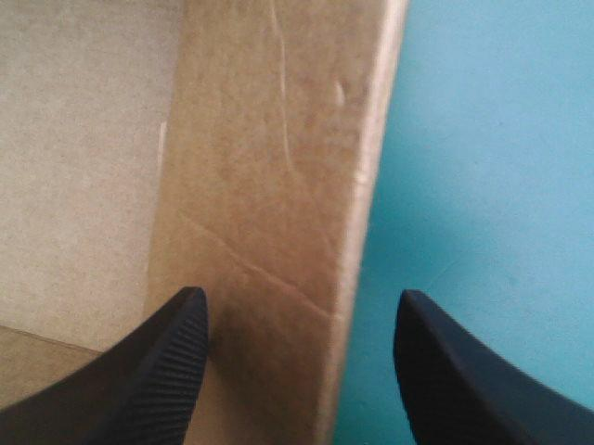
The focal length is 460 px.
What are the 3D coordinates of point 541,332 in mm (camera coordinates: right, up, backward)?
(96, -51, -181)

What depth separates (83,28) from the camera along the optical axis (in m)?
0.200

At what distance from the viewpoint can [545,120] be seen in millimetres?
173

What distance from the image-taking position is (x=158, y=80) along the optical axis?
0.196 metres

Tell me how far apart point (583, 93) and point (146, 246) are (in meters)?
0.186

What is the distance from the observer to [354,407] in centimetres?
19.9

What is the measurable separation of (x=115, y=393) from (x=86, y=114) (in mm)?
163

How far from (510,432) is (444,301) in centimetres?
12.9

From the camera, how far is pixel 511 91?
0.174m

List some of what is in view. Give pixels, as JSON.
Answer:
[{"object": "end wall", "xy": [270, 185]}]

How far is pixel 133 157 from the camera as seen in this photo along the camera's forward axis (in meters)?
0.202

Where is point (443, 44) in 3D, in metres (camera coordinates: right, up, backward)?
(0.056, 0.060, -0.177)

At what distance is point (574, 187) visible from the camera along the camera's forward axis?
0.173 m

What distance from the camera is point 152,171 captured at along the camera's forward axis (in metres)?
0.201

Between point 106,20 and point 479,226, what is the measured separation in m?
0.177
